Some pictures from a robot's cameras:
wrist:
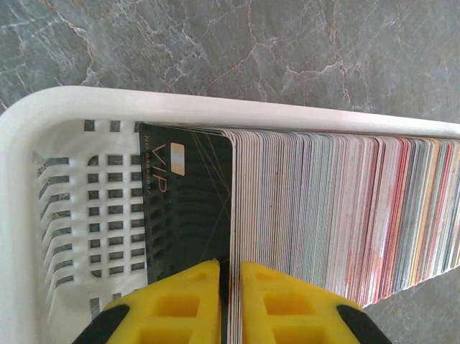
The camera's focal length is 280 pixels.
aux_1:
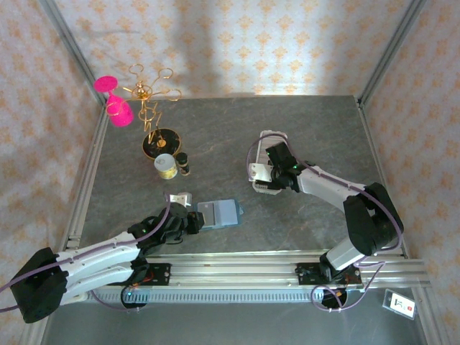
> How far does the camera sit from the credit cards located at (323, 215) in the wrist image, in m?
0.106m.
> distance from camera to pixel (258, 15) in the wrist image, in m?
0.140m.
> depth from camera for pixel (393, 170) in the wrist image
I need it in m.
0.124m.
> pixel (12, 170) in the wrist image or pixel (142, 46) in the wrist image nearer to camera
Pixel (12, 170) in the wrist image.
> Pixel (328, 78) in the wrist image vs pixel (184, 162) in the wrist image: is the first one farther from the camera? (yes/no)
Yes.
